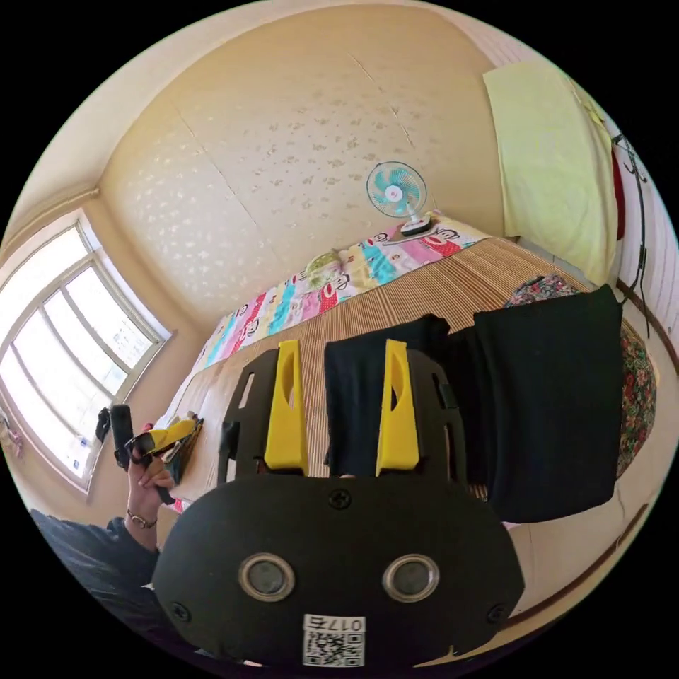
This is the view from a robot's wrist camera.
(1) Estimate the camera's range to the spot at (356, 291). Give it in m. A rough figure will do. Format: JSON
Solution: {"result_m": 0.92}
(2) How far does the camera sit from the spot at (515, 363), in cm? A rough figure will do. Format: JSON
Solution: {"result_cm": 24}
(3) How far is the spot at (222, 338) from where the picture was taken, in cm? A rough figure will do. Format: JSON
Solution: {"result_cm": 145}
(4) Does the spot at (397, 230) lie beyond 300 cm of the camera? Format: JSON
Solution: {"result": false}
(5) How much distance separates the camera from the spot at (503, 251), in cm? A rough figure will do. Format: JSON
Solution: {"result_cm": 57}
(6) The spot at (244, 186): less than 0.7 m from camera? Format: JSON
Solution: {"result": false}
